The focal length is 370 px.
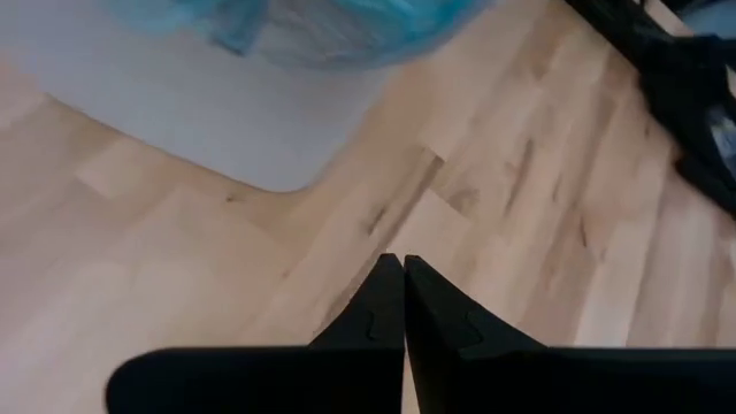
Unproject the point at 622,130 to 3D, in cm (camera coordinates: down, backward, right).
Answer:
(-9.0, -41.5, 28.4)

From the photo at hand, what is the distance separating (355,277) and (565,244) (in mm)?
199

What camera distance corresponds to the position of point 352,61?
307 mm

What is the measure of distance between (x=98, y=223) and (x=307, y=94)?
15.9 cm

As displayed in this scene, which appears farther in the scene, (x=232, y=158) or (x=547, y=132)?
(x=547, y=132)

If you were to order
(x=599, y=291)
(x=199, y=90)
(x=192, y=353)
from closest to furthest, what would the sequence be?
(x=192, y=353) → (x=199, y=90) → (x=599, y=291)

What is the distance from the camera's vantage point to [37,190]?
0.657ft

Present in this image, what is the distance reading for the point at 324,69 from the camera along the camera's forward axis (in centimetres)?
29.4

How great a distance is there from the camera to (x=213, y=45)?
0.265 metres

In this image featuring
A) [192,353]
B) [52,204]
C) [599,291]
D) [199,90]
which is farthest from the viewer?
[599,291]

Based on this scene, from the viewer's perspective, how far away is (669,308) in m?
0.351

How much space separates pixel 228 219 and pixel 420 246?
134mm

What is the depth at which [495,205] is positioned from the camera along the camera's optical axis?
314mm

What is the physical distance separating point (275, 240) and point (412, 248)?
0.320 feet

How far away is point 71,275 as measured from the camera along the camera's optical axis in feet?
0.637

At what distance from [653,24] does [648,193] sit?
0.240 m

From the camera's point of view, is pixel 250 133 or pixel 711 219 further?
pixel 711 219

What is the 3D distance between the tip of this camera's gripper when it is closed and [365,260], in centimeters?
14.8

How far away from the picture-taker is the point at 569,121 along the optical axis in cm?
38.6

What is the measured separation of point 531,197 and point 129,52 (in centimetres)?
32.8

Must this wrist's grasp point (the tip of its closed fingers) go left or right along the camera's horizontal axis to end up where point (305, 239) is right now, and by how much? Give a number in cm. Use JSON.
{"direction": "left", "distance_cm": 5.3}

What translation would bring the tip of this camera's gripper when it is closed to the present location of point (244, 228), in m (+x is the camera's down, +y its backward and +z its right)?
(-0.008, -0.124, -0.089)

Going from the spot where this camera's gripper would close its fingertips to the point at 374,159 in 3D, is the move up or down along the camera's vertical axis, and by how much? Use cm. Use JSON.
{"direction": "up", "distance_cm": 5.8}

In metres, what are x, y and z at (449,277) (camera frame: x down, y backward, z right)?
(0.050, -0.275, 0.058)

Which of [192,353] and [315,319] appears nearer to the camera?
[192,353]

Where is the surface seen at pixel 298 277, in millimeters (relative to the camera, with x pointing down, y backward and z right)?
(42, -236, -46)

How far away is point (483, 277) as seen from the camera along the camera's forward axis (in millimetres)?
286
